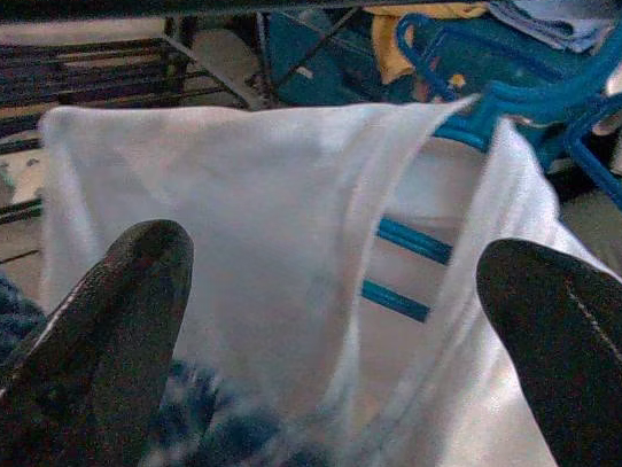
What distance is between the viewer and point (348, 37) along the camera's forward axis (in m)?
0.757

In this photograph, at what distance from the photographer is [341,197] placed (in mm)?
188

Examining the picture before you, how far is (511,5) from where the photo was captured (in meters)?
0.651

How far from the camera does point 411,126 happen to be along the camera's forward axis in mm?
166

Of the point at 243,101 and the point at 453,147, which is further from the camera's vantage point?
the point at 243,101

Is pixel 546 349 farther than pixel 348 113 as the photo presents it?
No

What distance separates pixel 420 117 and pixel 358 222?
5.0 centimetres

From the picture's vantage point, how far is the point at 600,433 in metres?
0.066

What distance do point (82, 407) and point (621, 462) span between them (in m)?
0.071

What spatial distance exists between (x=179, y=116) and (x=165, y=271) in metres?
0.131

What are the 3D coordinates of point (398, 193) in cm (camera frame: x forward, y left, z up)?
(18.1, -3.4, 1.6)

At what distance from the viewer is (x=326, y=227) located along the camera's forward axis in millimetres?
193

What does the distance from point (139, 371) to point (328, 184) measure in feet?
0.411

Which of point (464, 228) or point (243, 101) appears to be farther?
point (243, 101)

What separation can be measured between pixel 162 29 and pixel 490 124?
89.6 centimetres

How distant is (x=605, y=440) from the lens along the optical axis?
0.065 m

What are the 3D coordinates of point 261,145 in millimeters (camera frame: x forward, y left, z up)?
(185, 20, 35)

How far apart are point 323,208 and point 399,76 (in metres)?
0.574

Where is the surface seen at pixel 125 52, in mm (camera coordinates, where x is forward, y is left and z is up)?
(957, 391, 382)

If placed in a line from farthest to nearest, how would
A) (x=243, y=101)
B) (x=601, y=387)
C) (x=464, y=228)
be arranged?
(x=243, y=101)
(x=464, y=228)
(x=601, y=387)

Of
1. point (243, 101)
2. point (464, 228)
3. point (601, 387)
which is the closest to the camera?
point (601, 387)

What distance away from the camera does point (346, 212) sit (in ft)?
0.623

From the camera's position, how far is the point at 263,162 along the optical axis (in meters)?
0.187
